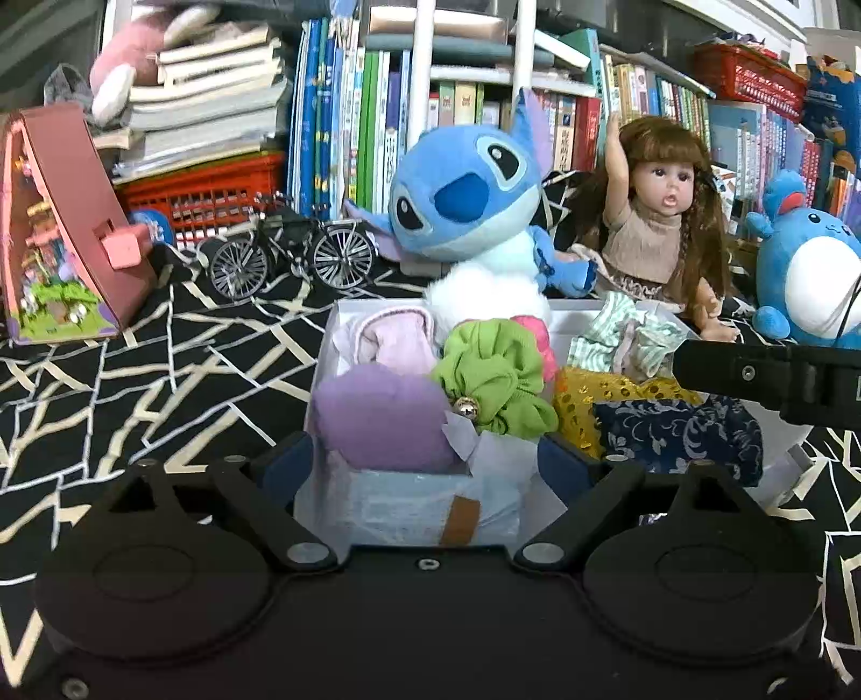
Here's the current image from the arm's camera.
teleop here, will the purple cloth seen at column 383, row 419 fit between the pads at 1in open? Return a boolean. False
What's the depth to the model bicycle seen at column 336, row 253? Approximately 16in.
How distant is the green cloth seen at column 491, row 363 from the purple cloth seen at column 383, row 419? Roughly 3in.
